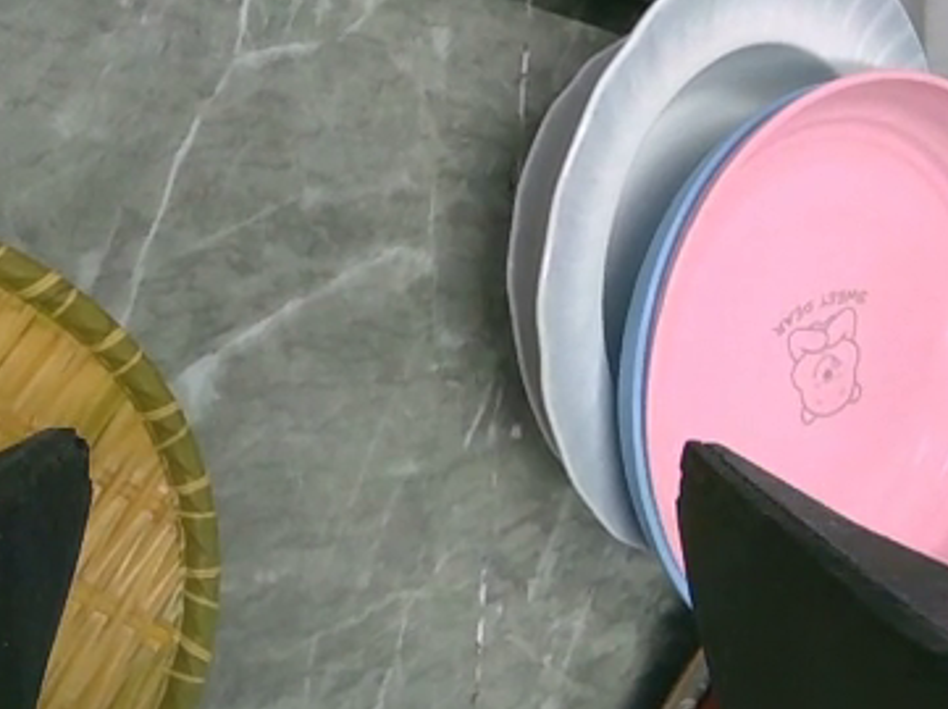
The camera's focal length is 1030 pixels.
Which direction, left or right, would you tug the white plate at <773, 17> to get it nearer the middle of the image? Left
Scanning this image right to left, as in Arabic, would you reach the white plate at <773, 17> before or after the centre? Before
